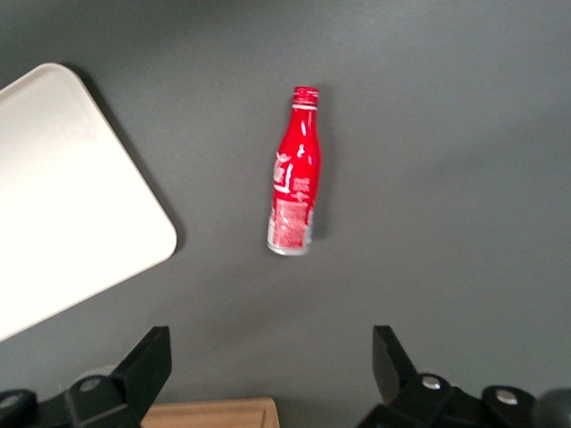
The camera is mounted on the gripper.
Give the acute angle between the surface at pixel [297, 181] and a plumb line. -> 82°.
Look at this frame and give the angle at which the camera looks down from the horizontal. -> 74°.
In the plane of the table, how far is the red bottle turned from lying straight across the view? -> 84°.
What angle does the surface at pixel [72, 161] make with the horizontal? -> 0°.
